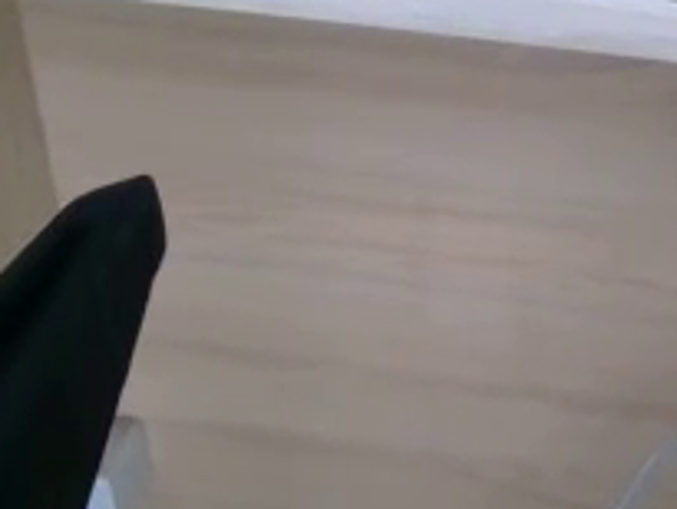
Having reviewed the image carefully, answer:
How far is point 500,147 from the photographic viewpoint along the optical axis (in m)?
0.84

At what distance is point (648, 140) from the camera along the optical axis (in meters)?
0.81

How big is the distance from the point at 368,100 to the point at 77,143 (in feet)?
0.86

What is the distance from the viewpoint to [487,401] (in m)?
1.01

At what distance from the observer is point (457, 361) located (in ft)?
3.25

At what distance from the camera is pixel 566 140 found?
32.55 inches

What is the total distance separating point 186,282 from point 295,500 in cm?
30.2

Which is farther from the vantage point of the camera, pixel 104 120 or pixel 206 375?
pixel 206 375

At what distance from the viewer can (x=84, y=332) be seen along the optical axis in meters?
0.11

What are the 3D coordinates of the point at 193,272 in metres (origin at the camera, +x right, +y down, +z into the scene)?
(-0.126, 0.017, 1.005)

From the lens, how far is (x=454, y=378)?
39.64 inches

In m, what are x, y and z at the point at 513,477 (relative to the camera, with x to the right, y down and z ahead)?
(0.182, 0.227, 1.065)

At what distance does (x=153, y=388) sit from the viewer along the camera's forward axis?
1114 mm

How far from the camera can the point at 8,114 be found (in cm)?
88.8

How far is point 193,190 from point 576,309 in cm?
35.1

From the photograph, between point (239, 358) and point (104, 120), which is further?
point (239, 358)

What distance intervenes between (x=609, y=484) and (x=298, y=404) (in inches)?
12.66

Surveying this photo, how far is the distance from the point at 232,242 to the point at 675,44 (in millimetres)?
709

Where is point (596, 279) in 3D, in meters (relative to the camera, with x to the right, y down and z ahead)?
(0.227, 0.022, 0.899)

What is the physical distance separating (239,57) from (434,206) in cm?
19.9
